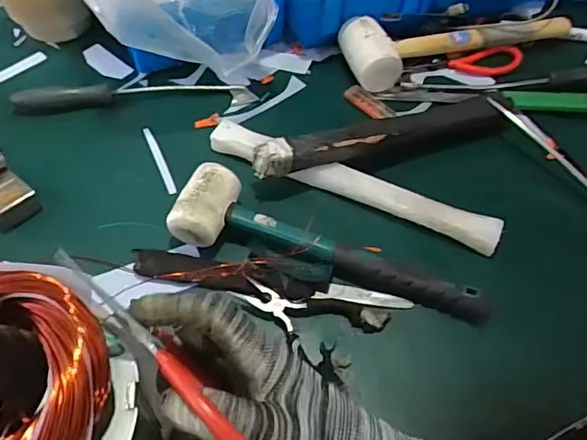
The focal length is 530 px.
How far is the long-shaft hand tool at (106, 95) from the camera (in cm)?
59.8
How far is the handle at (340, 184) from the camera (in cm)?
52.6
